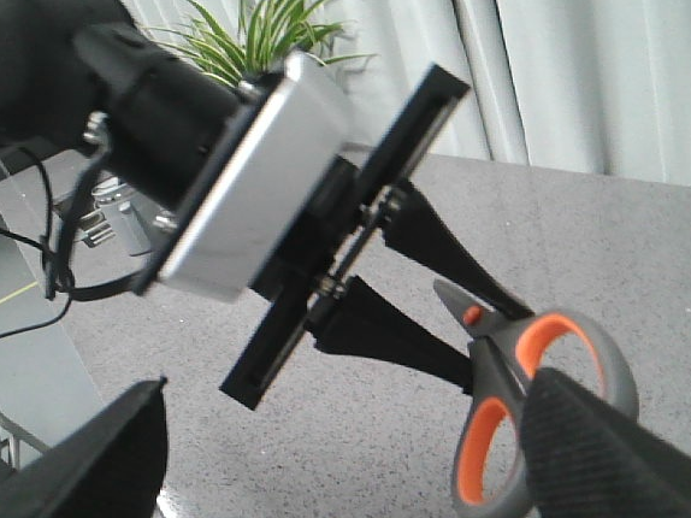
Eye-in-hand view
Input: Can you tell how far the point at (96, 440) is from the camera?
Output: 8.9 cm
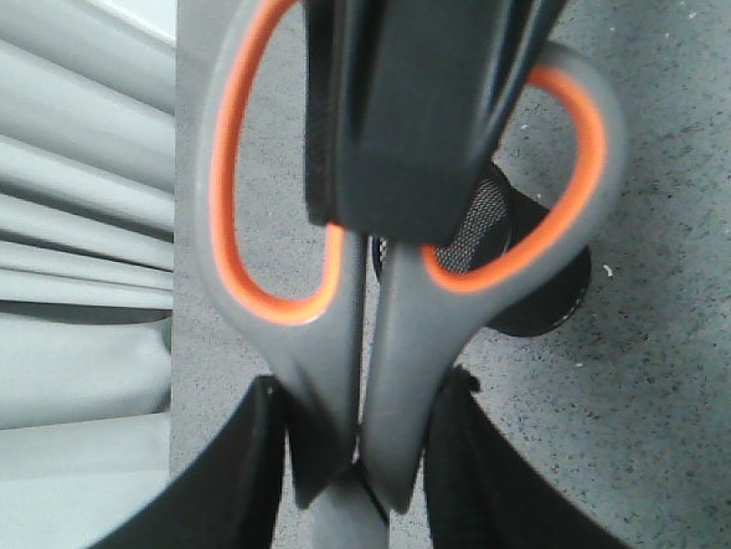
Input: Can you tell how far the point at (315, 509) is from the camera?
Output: 12.0 cm
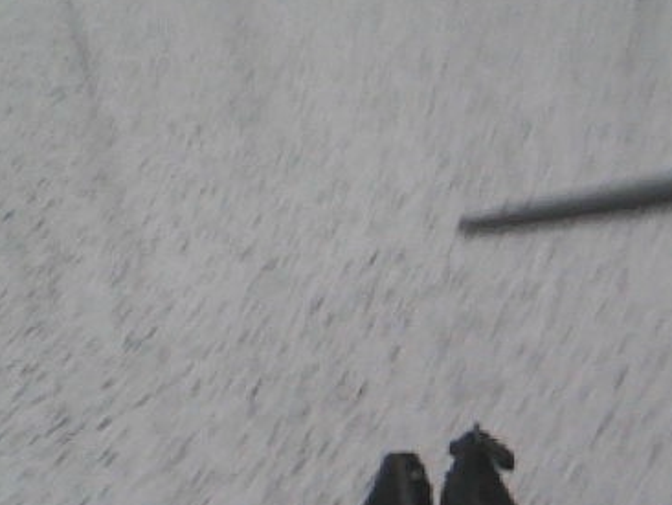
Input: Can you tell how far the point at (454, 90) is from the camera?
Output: 34.0 cm
